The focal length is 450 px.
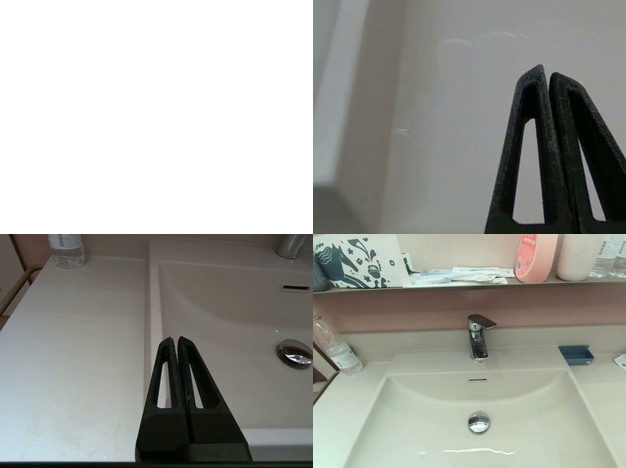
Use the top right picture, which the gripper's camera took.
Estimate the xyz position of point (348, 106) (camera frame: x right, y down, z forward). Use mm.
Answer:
(-53, -5, 205)

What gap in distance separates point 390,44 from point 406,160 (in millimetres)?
71

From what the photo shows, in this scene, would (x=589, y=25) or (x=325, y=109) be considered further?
(x=589, y=25)

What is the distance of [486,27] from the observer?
294 millimetres

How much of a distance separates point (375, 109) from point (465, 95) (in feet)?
0.19

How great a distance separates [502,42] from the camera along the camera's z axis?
286 mm

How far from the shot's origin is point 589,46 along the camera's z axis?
27.9cm

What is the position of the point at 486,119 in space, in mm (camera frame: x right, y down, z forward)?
(10, 2, 259)

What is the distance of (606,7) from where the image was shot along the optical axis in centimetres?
29.4

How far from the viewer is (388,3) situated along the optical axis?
0.891ft

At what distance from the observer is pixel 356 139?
0.693 ft

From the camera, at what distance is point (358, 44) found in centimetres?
22.3

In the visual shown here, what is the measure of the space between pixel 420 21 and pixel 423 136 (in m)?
0.09

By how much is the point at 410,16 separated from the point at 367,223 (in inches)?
5.74

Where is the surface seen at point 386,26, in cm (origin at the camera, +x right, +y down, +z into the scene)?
(-4.7, -5.2, 26.3)

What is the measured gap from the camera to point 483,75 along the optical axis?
0.28 metres

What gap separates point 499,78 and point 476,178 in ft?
0.22

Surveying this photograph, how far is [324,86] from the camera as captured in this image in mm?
210

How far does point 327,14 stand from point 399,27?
7.4 cm
